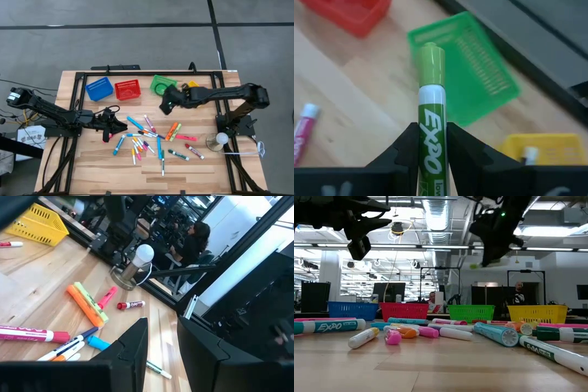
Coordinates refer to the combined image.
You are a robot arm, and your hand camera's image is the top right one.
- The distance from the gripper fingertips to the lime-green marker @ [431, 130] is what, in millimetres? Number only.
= 16
